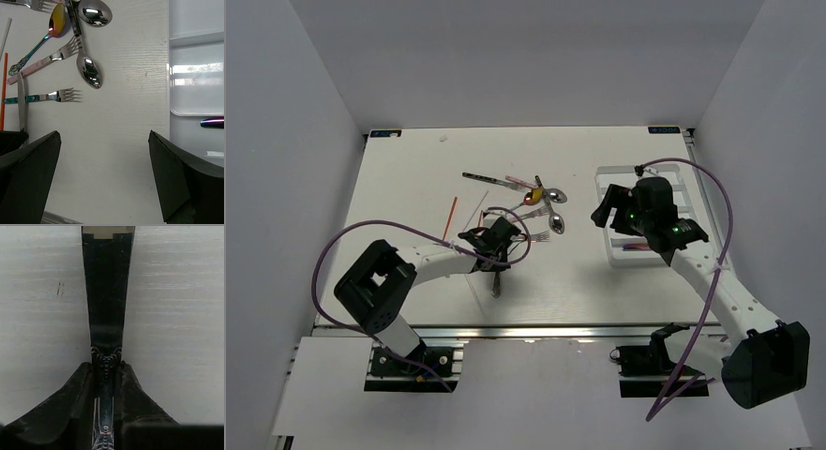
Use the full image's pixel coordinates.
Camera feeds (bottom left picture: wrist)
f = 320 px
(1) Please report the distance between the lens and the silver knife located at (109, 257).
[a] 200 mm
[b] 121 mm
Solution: b
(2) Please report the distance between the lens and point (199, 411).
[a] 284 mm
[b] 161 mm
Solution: b
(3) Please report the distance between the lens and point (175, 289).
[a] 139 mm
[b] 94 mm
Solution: a
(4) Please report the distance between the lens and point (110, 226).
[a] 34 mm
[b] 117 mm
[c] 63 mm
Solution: b
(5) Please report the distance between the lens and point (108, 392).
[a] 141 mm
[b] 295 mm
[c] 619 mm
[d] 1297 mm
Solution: a
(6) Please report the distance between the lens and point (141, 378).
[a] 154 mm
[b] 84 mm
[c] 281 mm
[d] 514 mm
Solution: a
